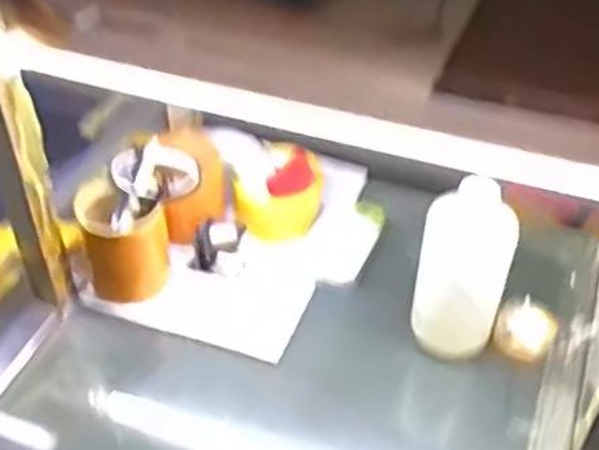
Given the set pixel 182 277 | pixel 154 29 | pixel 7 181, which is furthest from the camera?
pixel 182 277

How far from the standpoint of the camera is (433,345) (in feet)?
2.295

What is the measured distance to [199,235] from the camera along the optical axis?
2.541 ft

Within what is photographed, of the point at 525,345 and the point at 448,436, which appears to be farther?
the point at 448,436

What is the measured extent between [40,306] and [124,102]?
13.23 inches

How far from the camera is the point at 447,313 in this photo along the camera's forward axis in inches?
26.80

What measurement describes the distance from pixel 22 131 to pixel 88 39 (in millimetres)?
98

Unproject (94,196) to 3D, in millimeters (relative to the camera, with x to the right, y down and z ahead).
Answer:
(-199, -27, 747)

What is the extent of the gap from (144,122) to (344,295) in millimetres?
324

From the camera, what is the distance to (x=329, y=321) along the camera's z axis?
2.606ft

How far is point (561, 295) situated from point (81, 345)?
46.5 centimetres

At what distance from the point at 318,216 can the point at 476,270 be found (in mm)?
210

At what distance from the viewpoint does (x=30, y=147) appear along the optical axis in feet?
2.112

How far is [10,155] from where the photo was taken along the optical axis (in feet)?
2.042

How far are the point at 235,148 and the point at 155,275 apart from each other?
20.0 centimetres

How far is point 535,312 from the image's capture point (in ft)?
2.391

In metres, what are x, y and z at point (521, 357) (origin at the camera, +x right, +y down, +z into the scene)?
(0.202, 0.121, 0.717)

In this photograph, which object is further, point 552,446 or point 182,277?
point 182,277

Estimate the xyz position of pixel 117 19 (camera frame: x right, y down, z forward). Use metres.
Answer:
(-0.158, -0.178, 0.673)

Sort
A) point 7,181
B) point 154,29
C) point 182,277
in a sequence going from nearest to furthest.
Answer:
point 7,181 → point 154,29 → point 182,277

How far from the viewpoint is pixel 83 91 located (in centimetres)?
93.7

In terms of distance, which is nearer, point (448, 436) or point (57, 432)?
point (57, 432)

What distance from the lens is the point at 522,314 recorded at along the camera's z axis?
726 millimetres
